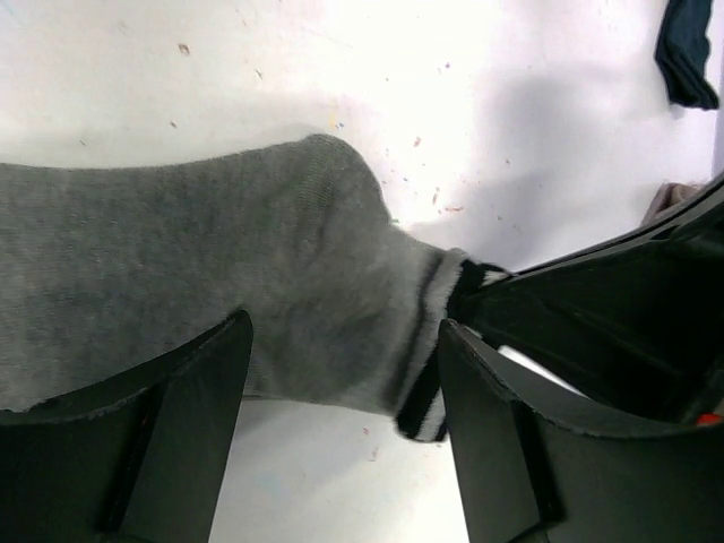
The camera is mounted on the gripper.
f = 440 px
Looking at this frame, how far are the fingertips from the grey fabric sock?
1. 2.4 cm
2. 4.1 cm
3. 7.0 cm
3. 7.0 cm
